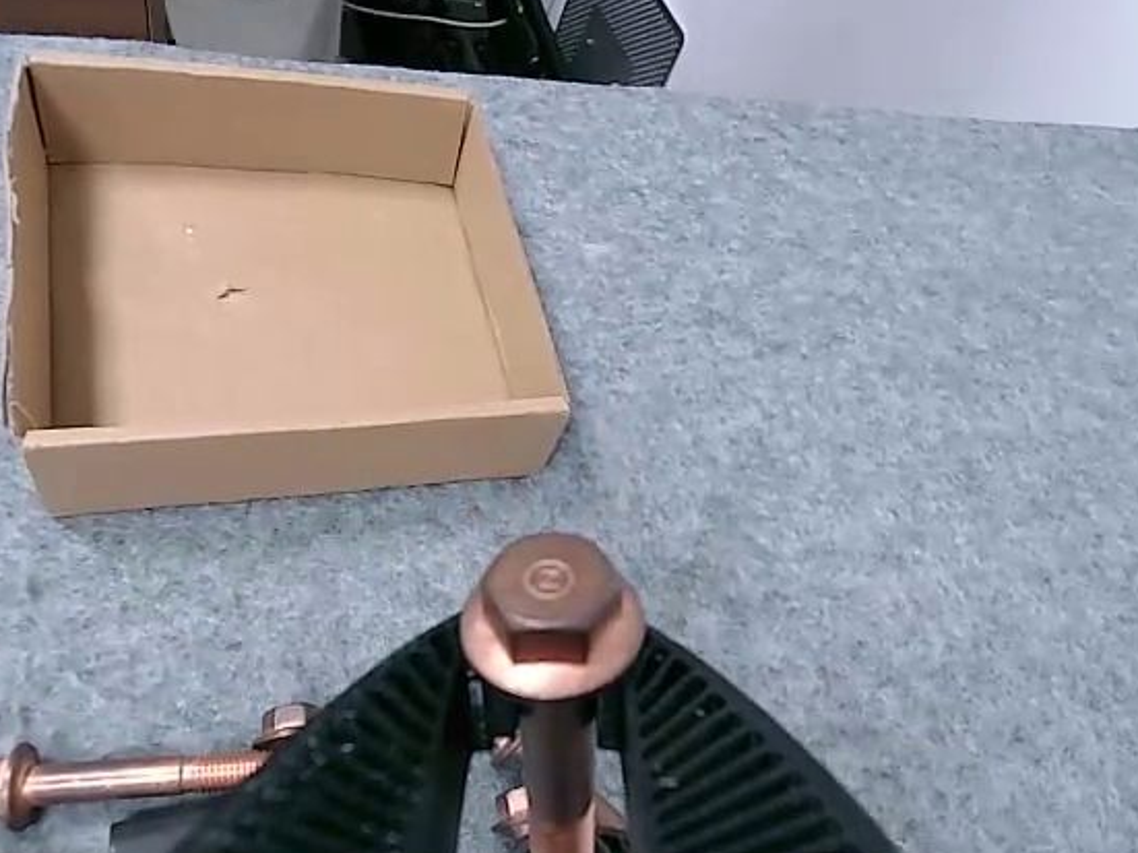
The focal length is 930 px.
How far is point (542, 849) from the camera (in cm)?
14.1
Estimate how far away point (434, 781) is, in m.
0.098
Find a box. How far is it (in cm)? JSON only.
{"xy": [257, 279], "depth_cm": 36.0}
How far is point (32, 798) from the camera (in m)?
0.239
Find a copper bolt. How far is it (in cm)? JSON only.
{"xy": [548, 694], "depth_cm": 11.3}
